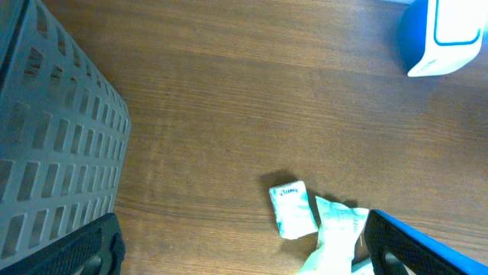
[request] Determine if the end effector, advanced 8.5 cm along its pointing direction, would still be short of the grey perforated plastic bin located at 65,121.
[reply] Yes.
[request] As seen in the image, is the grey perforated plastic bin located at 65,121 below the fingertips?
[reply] No.
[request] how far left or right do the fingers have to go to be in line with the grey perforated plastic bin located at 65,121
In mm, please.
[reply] 156 mm left.
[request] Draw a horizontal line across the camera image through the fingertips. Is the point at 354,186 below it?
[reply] No.
